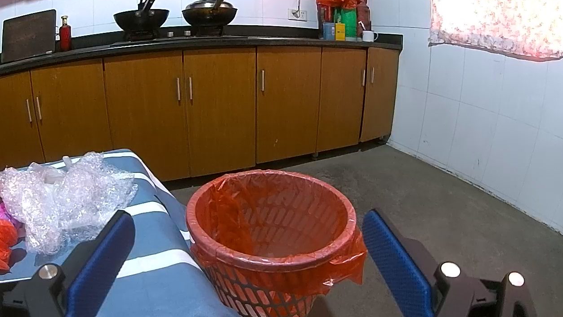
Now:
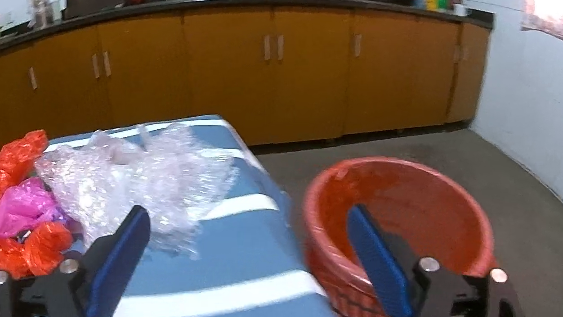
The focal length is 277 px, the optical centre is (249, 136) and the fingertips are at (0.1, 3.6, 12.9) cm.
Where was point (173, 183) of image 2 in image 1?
[87, 193]
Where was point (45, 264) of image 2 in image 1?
out of view
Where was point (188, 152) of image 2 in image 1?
[99, 173]
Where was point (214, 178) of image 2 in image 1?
[119, 191]
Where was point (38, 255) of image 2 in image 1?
out of view
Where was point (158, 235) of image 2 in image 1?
[77, 230]
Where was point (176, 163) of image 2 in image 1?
[89, 179]
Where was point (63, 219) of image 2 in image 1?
[11, 221]
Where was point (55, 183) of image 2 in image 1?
[5, 193]
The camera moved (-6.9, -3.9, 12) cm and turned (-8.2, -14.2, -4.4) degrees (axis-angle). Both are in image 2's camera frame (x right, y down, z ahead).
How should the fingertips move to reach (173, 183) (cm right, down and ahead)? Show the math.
Match in image 1: (87, 193)
Lens distortion: too large to triangulate
Depth ≈ 30.8 cm
Right of the camera ≈ -8.8 cm
Down from the camera ≈ 5.5 cm
Offset = (right, down, depth) - fingertips = (-8.8, 5.5, 30.8) - (0.1, 3.6, 12.9) = (-8.9, 1.9, 17.9) cm
If I closed now, would that point be between the fingertips? no
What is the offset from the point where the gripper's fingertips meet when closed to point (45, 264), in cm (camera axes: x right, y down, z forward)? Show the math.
Match in image 1: out of view, so can't triangulate
Depth ≈ 20.5 cm
Right of the camera ≈ -21.2 cm
Down from the camera ≈ 13.2 cm
Offset = (right, down, depth) - fingertips = (-21.2, 13.2, 20.5) - (0.1, 3.6, 12.9) = (-21.3, 9.6, 7.6) cm
If I closed now, would that point be between the fingertips? no
